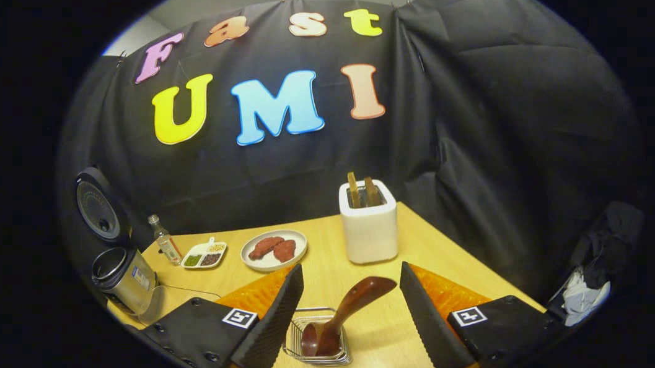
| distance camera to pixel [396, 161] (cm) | 92.2 |
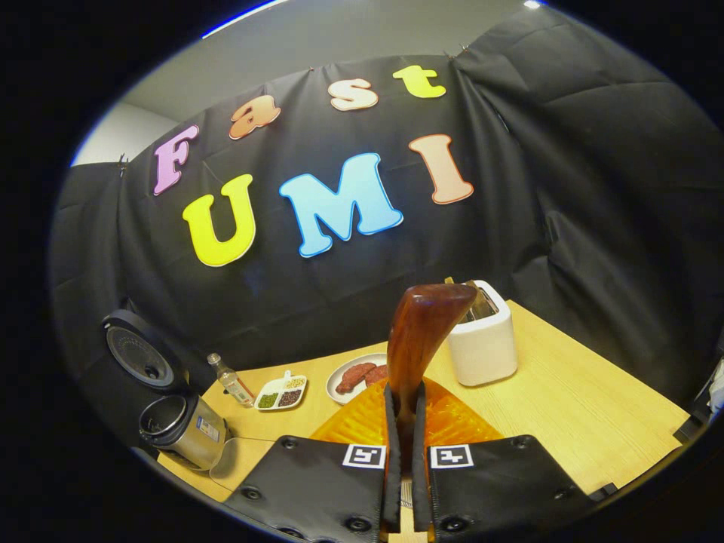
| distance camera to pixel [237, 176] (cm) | 79.8 |
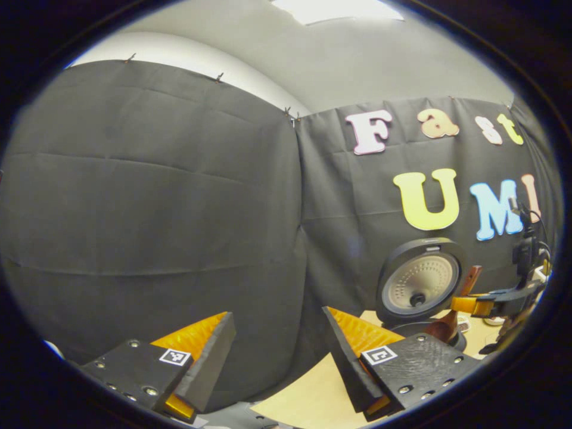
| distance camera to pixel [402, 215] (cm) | 81.4 |
